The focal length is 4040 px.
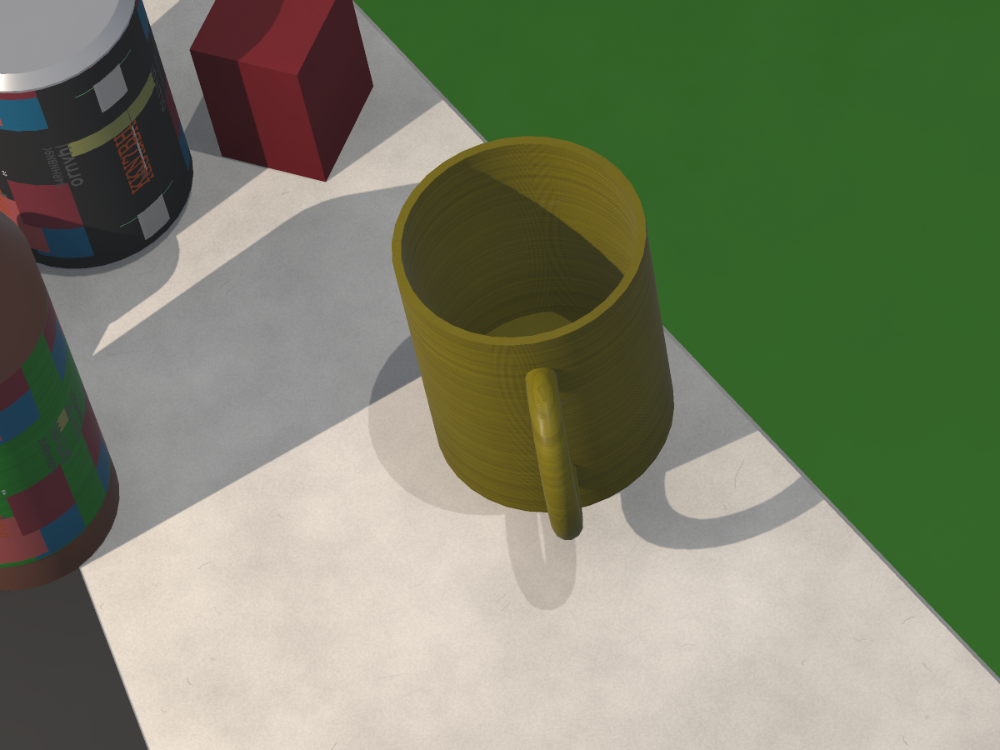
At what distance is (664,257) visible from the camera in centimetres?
234.2

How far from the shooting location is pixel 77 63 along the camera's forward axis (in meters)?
1.32

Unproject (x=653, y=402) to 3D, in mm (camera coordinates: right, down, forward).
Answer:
(50, 9, 1312)

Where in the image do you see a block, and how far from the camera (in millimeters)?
(282, 81), 1370 millimeters

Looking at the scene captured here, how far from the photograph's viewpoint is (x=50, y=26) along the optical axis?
1325 mm

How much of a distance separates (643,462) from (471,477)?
2.24 inches

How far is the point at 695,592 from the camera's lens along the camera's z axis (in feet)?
4.28

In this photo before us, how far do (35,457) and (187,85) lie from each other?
212 millimetres

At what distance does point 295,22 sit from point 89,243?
0.342 ft

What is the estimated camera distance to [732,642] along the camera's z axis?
4.235 feet

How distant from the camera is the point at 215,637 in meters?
1.32

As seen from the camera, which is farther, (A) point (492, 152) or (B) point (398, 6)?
(B) point (398, 6)

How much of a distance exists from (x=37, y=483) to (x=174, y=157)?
15.2 centimetres

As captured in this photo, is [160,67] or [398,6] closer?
[160,67]

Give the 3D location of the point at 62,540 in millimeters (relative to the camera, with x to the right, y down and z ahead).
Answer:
(-143, 54, 1321)

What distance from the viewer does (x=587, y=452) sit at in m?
1.30

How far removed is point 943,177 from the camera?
2349 mm

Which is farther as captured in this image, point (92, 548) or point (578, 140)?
point (578, 140)
